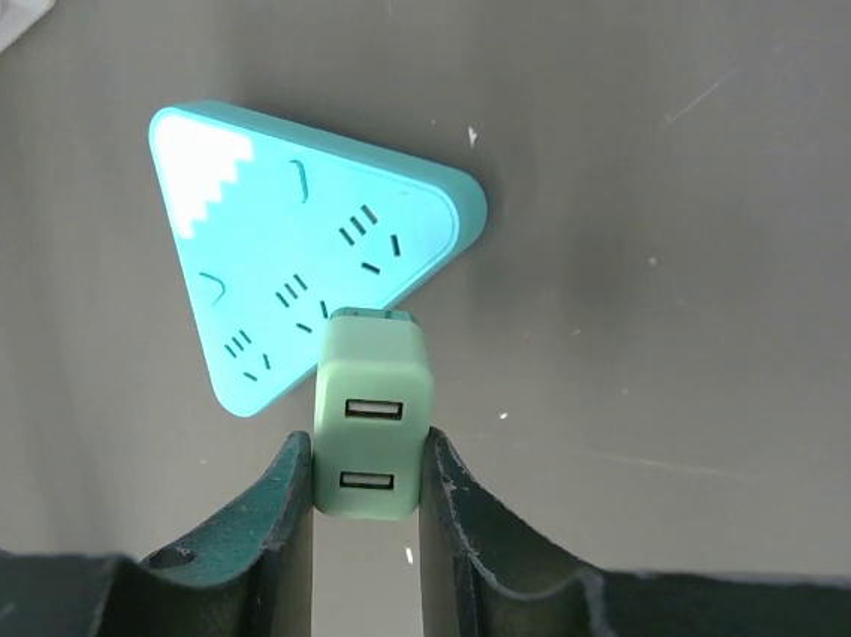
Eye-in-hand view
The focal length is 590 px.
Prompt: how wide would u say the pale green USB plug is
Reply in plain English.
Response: To grasp the pale green USB plug, the gripper must open about 0.025 m.

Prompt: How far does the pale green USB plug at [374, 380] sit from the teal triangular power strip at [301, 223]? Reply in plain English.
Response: The distance of the teal triangular power strip at [301, 223] from the pale green USB plug at [374, 380] is about 0.111 m.

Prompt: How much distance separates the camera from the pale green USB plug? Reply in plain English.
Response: From the lens, the pale green USB plug is about 0.125 m away.

